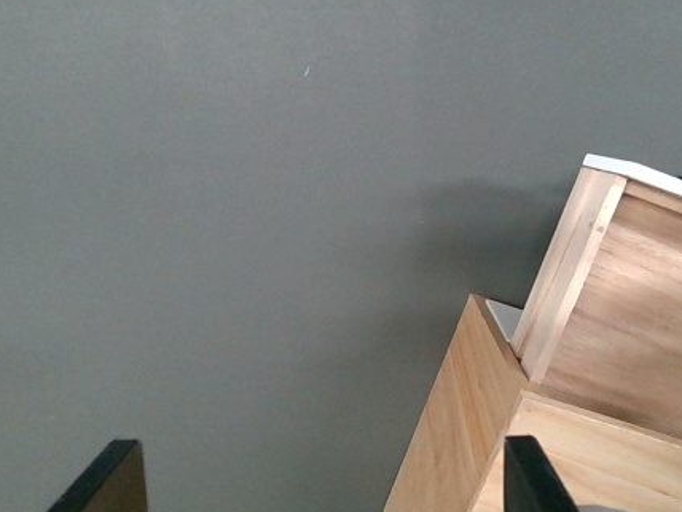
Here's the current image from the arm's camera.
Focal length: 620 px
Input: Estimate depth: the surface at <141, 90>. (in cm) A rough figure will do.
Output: About 55 centimetres.
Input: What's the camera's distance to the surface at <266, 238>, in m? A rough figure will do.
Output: Looks like 0.58 metres.
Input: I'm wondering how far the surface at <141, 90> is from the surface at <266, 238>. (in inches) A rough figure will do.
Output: Around 7 inches, point to point.
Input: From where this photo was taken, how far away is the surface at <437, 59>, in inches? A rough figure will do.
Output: It's roughly 21 inches from the lens.
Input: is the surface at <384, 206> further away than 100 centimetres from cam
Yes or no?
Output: no
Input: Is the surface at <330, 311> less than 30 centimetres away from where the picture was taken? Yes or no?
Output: no
